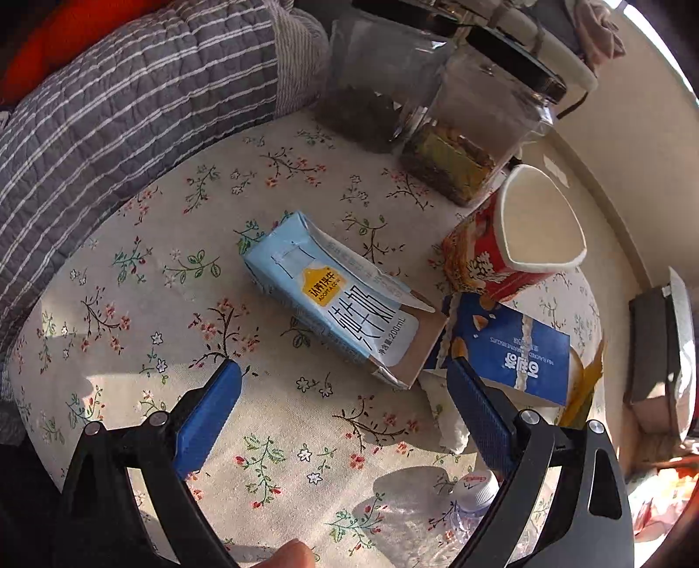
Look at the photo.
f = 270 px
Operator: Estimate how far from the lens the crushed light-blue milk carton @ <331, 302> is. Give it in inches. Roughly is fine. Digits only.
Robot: 6
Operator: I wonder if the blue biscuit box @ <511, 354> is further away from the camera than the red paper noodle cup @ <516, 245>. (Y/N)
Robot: N
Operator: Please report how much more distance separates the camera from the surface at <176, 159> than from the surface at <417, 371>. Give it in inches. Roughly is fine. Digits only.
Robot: 2
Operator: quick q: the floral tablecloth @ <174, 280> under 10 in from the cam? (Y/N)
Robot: Y
